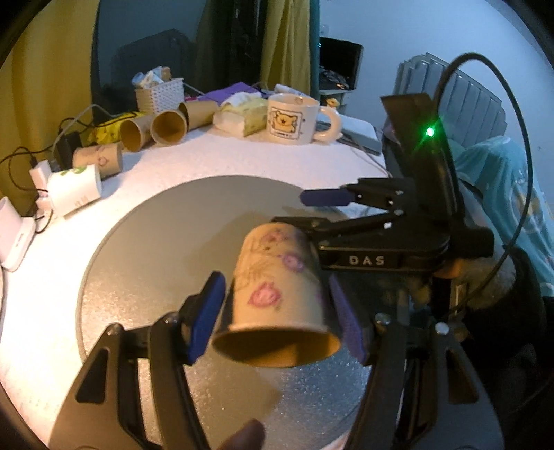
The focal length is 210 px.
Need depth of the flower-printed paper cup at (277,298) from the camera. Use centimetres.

9.0 cm

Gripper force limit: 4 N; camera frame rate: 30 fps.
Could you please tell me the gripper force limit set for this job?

The gripper force limit is 4 N.

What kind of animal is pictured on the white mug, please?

Cat

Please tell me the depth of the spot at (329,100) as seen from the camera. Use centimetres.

33.6 cm

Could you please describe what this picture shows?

A gripper holds a brown paper cup with pink markings above a round grey mat on a white table, with a black robotic device, a mug, more cups and a basket further back.

